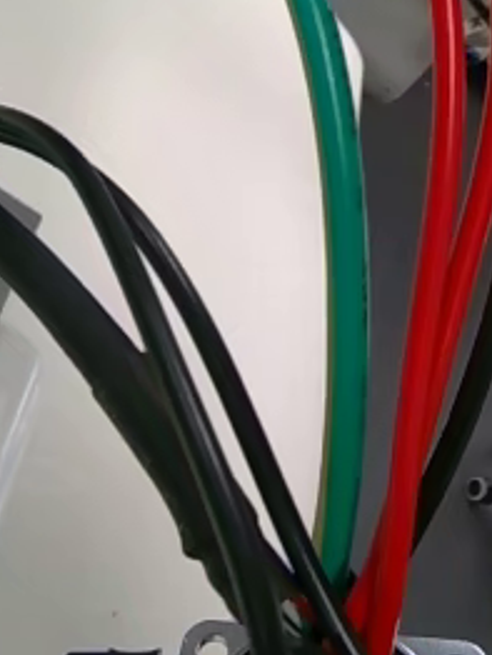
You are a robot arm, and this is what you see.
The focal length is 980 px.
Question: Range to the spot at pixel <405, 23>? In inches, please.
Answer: 66.3 in

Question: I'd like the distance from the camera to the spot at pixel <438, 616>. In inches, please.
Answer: 65.7 in

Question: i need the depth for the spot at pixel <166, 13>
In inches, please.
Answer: 28.5 in

